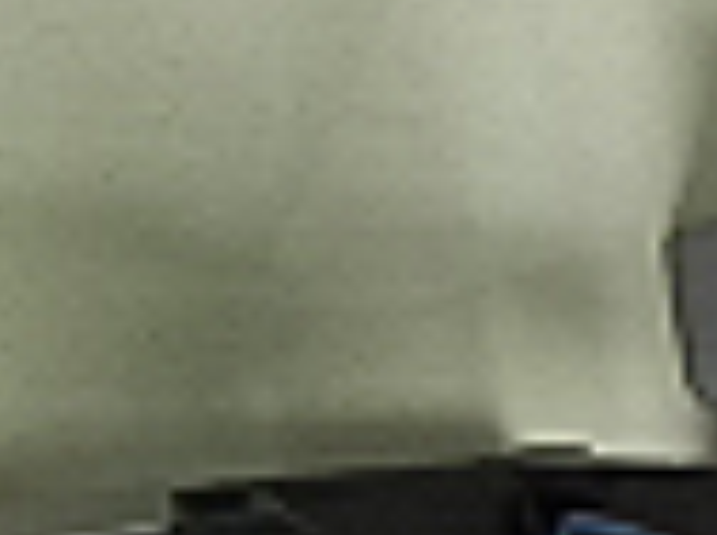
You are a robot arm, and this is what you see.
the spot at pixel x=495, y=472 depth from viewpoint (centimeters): 61
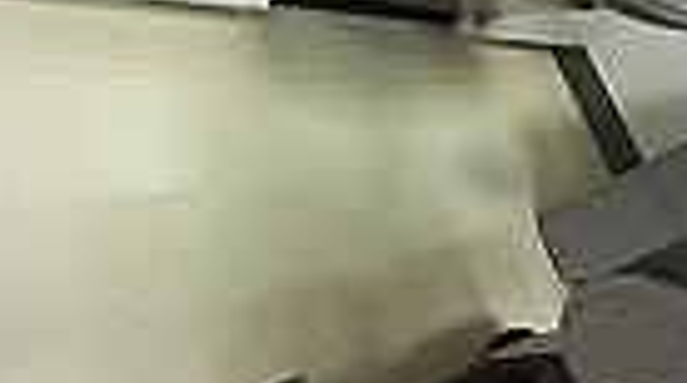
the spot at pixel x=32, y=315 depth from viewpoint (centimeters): 66
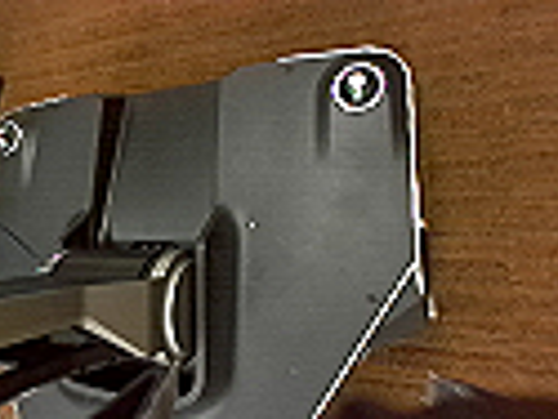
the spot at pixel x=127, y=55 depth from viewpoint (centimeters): 72
